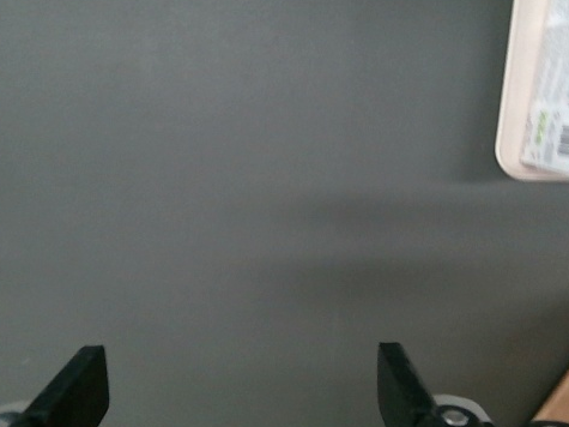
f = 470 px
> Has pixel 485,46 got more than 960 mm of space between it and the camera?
Nope.
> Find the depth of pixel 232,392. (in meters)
Approx. 0.585 m.
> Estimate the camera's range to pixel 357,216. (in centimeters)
Approx. 52.8 cm.
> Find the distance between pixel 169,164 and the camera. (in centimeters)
Approx. 50.9 cm.
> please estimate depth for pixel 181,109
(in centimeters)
Approx. 49.4 cm.
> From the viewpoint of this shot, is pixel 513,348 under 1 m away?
Yep.
